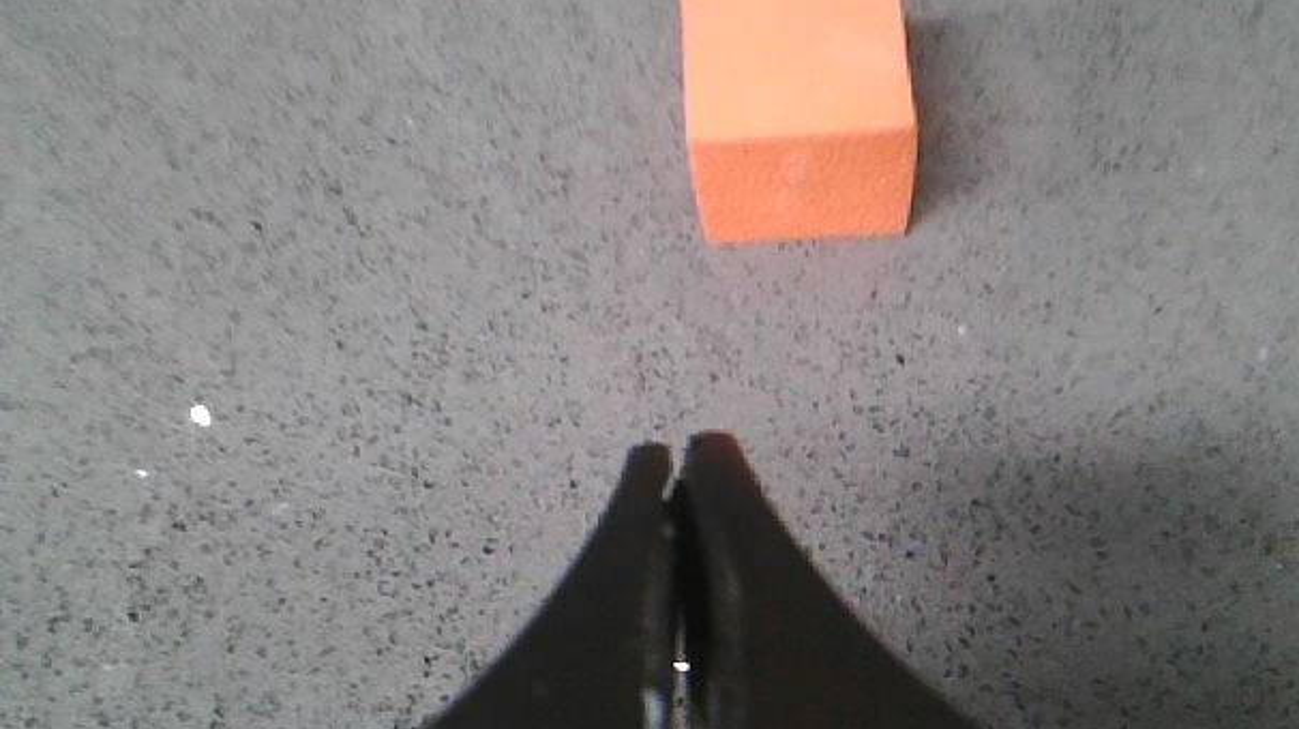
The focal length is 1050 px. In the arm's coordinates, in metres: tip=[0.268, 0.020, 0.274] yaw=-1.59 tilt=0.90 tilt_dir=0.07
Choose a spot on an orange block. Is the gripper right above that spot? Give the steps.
Orange block: at (798, 84)
Spot straight below the gripper: (789, 705)
Error right in the picture ≈ 0.014 m
Error up in the picture ≈ 0.138 m
Picture right, in the arm's axes = (cos(yaw), sin(yaw)) = (cos(-1.59), sin(-1.59)) = (-0.019, -1.000)
Picture up, in the arm's axes = (-sin(yaw), cos(yaw)) = (1.000, -0.019)
Move = error right * picture right + error up * picture up = 0.014 * (-0.019, -1.000) + 0.138 * (1.000, -0.019) = (0.138, -0.017) m
New position = tip + move = (0.268, 0.020) + (0.138, -0.017) = (0.406, 0.003) m
Distance to move = sqrt(0.138^2 + (-0.017)^2) = 0.139 m
Lined up (within 0.02 m)? 0.139 >= 0.02, so no
